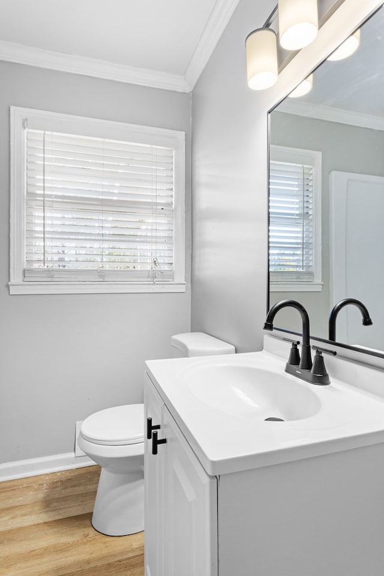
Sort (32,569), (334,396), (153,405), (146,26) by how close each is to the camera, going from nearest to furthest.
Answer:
1. (334,396)
2. (153,405)
3. (32,569)
4. (146,26)

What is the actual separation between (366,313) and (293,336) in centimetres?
35

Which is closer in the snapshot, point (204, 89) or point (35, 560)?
point (35, 560)

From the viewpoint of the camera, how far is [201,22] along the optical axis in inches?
72.1

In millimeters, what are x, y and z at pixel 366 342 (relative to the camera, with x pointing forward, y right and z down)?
(889, 453, 141)

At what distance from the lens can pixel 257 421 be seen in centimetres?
70

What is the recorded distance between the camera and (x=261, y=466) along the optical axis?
585 millimetres

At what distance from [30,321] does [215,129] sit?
5.09ft

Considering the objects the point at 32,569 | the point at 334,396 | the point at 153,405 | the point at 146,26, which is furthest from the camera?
the point at 146,26

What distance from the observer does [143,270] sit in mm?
2283

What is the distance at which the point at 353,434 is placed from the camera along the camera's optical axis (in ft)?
2.12

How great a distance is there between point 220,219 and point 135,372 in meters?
1.14

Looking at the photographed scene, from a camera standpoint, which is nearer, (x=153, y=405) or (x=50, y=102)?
(x=153, y=405)

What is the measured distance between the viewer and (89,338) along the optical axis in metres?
2.16

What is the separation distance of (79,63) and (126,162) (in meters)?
0.62

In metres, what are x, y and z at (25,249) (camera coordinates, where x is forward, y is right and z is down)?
(2.04, -0.99, -0.23)

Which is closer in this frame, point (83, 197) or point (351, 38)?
point (351, 38)

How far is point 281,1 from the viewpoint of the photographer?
42.6 inches

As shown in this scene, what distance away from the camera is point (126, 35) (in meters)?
1.91

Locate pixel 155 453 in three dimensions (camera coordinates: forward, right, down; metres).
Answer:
(0.93, -0.10, 0.45)

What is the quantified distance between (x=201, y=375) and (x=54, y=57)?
6.85 ft

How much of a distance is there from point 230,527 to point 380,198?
0.78m

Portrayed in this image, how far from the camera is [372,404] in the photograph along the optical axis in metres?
0.80
